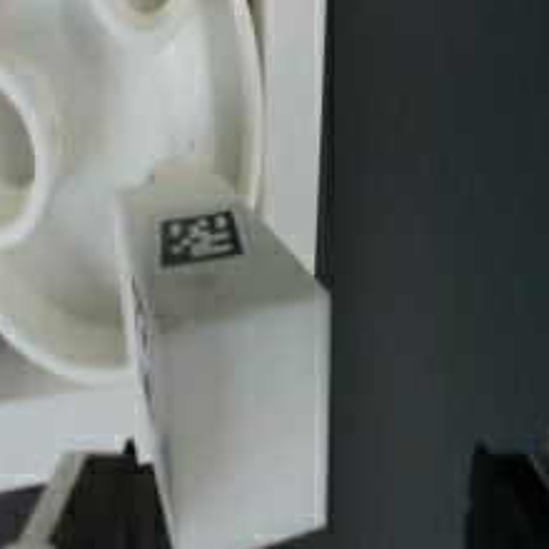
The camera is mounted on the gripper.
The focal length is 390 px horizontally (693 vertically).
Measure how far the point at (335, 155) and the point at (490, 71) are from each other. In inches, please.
about 3.1 inches
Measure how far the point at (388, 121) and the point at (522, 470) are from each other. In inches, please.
about 4.7 inches
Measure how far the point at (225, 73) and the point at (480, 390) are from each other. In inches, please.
about 7.1 inches
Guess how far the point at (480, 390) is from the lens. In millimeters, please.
about 230 millimeters
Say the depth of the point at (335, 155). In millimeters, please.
about 177 millimeters
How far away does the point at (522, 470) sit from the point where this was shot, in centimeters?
about 7.5 centimeters
